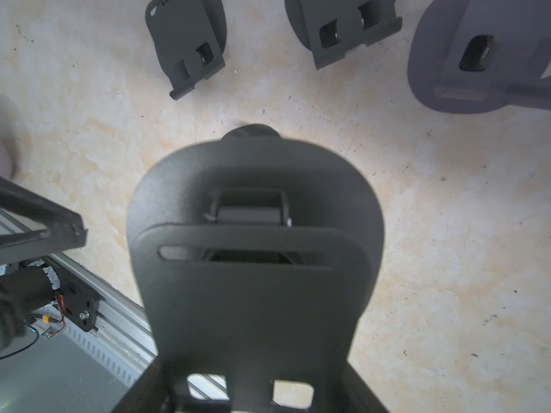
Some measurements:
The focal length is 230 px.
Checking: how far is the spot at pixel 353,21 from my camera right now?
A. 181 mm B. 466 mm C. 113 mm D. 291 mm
A.

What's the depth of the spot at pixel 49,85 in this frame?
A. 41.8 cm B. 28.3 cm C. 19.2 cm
B.

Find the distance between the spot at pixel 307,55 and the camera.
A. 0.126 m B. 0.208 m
B.

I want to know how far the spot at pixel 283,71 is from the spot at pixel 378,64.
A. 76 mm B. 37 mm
A.

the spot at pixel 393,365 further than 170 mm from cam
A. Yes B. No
A.

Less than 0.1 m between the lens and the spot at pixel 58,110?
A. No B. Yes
A.

